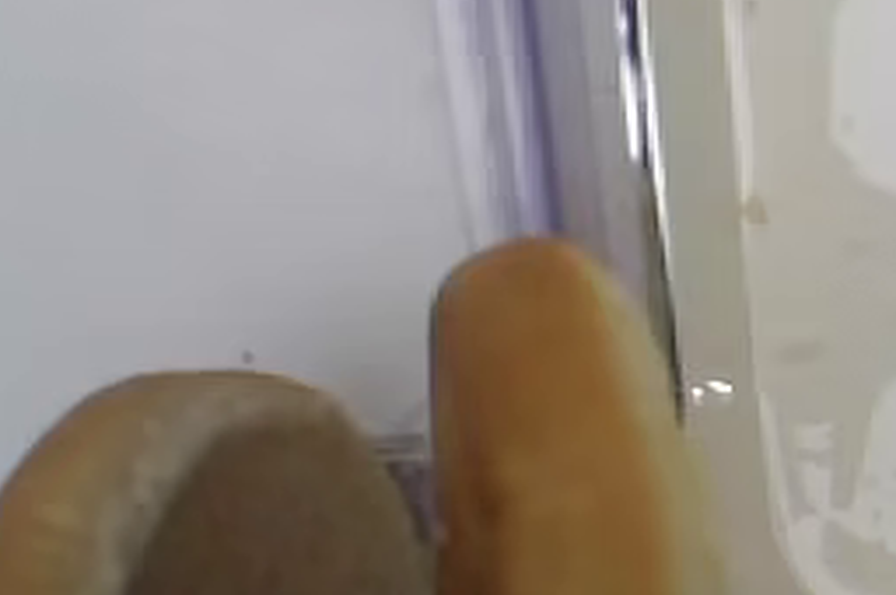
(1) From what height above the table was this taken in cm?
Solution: 20.2
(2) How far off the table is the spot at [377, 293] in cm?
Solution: 0.0
